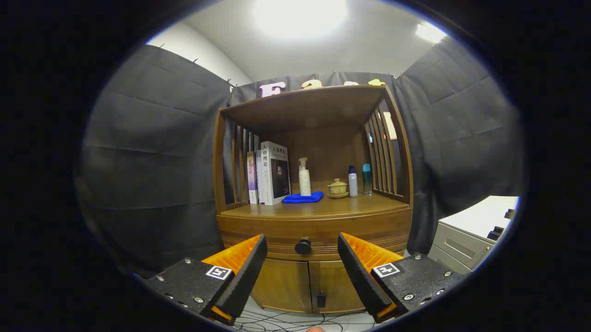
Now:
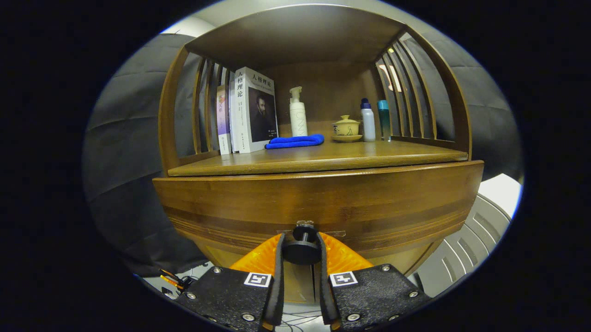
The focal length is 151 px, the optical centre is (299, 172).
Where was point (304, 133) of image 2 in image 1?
[308, 192]
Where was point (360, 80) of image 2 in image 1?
[352, 143]
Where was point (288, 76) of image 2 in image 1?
[298, 141]
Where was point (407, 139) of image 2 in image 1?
[380, 193]
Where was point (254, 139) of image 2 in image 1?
[275, 196]
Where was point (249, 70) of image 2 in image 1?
[270, 144]
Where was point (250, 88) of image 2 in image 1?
[272, 159]
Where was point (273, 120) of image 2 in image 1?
[287, 180]
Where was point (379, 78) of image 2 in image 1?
[366, 140]
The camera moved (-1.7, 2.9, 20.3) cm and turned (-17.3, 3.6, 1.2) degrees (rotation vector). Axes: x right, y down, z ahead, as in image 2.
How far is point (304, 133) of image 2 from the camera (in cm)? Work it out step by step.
Same point in image 1: (308, 192)
Lens distortion: too large to triangulate
Depth by eye ≈ 40.5 cm
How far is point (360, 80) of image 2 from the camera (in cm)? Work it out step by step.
Same point in image 1: (352, 143)
Lens distortion: too large to triangulate
Depth by eye ≈ 41.6 cm
